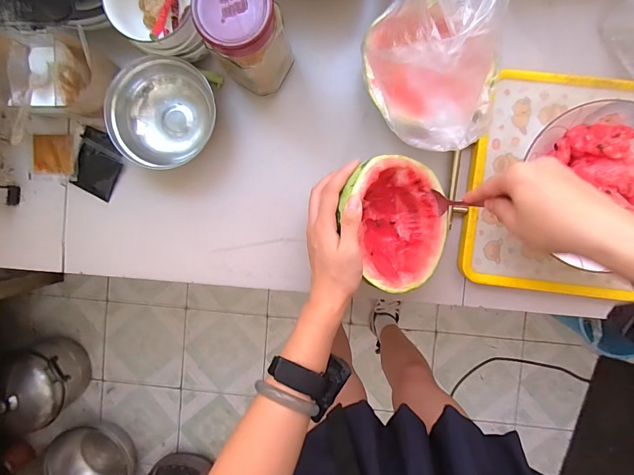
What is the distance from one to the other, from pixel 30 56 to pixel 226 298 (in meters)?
0.928

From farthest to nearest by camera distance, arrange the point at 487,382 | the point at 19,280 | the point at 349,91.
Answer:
1. the point at 487,382
2. the point at 19,280
3. the point at 349,91

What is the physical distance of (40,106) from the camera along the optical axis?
0.430 meters

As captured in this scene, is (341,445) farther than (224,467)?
Yes

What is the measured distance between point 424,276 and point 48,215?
554 mm

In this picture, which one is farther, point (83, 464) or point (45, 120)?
point (83, 464)

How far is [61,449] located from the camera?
128.2cm

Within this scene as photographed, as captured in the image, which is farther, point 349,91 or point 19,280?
point 19,280

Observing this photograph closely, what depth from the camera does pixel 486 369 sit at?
1.232 meters

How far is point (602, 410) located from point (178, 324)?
1.462 metres

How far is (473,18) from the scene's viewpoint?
0.270m

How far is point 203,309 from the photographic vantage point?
4.166ft

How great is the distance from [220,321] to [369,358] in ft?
1.786

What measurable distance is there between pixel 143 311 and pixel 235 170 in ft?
3.252

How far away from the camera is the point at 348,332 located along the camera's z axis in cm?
124.3

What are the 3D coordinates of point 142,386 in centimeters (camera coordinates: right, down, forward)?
(-62.7, 52.8, 130.6)

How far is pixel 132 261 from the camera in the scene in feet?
1.772

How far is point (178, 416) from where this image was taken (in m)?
1.322

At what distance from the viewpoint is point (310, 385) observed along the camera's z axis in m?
0.361

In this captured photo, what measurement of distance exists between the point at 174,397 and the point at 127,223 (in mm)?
1010

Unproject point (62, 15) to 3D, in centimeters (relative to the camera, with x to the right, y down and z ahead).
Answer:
(-29.1, -25.5, 38.5)

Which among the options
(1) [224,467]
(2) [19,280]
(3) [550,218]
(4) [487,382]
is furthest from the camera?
(4) [487,382]

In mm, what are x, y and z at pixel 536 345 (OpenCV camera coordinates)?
(727, 353, 1195)
